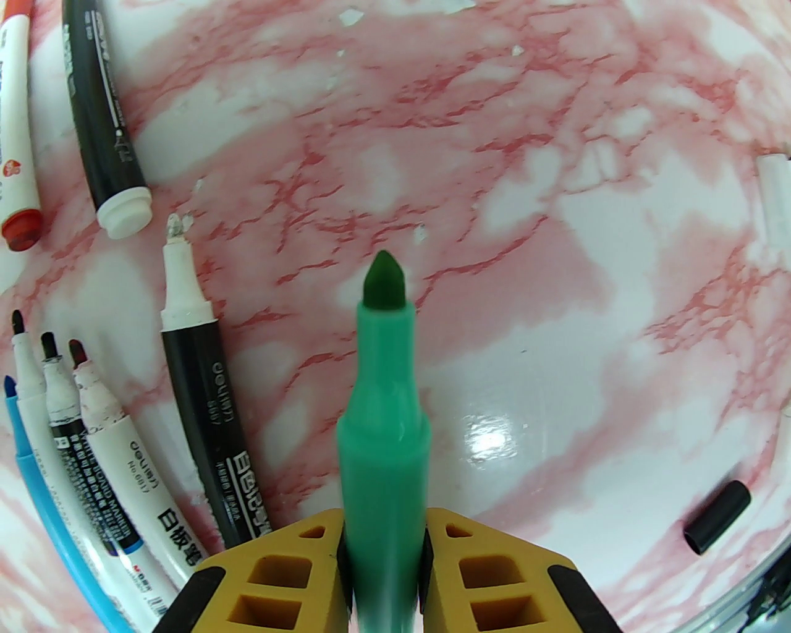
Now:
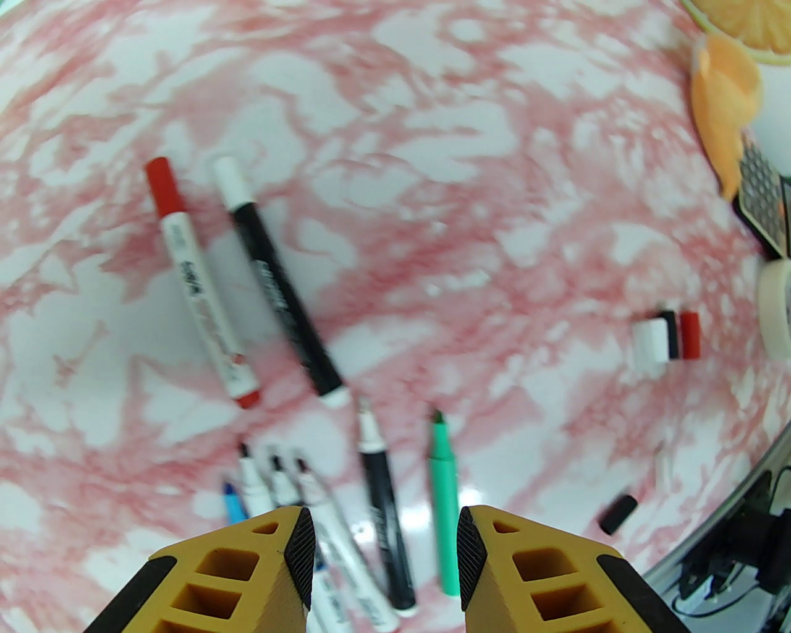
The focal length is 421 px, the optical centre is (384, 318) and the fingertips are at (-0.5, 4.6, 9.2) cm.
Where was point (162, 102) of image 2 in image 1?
out of view
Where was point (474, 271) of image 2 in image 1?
out of view
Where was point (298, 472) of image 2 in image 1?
[73, 365]
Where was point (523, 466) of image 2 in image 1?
[560, 406]
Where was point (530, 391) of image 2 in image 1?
[581, 234]
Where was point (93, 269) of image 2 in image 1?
out of view
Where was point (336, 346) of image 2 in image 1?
[157, 128]
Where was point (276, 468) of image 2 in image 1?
[48, 354]
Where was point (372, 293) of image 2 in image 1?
[232, 32]
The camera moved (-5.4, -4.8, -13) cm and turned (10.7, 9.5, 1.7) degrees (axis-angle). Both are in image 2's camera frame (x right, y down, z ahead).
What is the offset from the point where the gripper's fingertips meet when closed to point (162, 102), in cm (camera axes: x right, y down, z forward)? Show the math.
Match in image 1: out of view, so can't triangulate
Depth by eye: about 20.5 cm
Right of the camera: about -13.9 cm
Down from the camera: about -13.5 cm
Offset = (right, down, depth) - fingertips = (-13.9, -13.5, 20.5) - (-0.5, 4.6, 9.2) = (-13.4, -18.1, 11.3) cm
Is that point where the fingertips would close? no
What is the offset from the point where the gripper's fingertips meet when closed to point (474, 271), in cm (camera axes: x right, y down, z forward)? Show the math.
Match in image 1: out of view, so can't triangulate
Depth by eye: about 23.6 cm
Right of the camera: about 5.2 cm
Down from the camera: about -2.7 cm
Offset = (right, down, depth) - fingertips = (5.2, -2.7, 23.6) - (-0.5, 4.6, 9.2) = (5.7, -7.3, 14.4) cm
Is that point where the fingertips would close? no
